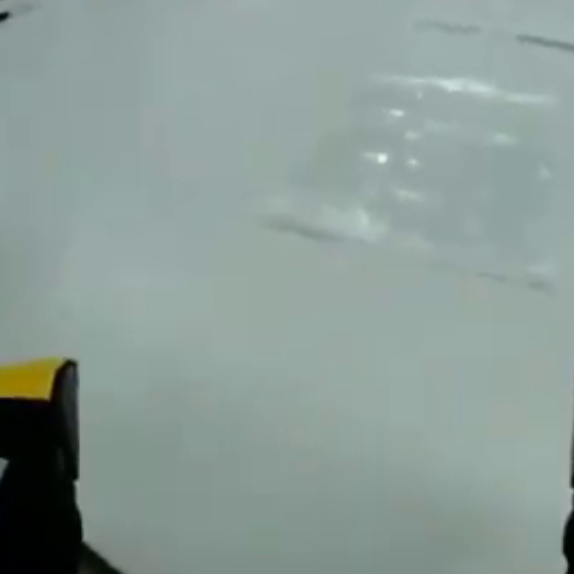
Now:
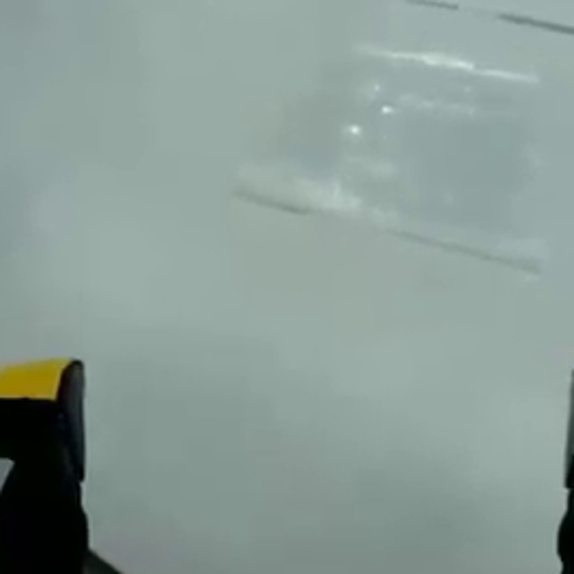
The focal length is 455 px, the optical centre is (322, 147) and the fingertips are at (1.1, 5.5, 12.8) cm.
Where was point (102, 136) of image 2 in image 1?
[124, 162]
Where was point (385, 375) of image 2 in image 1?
[399, 395]
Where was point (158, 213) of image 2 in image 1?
[177, 238]
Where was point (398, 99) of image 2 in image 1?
[418, 125]
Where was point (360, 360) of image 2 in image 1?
[375, 381]
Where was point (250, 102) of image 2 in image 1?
[270, 129]
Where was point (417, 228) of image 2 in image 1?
[435, 251]
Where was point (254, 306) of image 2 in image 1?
[271, 329]
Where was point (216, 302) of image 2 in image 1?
[232, 324]
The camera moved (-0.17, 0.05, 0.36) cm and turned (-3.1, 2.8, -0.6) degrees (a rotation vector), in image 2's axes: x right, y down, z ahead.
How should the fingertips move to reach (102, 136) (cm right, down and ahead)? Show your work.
In image 1: (124, 162)
Lens distortion: too large to triangulate
Estimated depth: about 31.2 cm
Right of the camera: about -16.5 cm
Down from the camera: about -0.8 cm
From the fingertips = (right, down, depth) - fingertips = (-16.5, -0.8, 31.2) - (1.1, 5.5, 12.8) = (-17.6, -6.3, 18.4) cm
Between the fingers? no
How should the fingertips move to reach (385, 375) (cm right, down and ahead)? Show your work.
In image 1: (399, 395)
Lens distortion: too large to triangulate
Estimated depth: about 16.8 cm
Right of the camera: about 2.6 cm
Down from the camera: about 9.3 cm
From the fingertips = (right, down, depth) - fingertips = (2.6, 9.3, 16.8) - (1.1, 5.5, 12.8) = (1.5, 3.8, 4.0) cm
Between the fingers? no
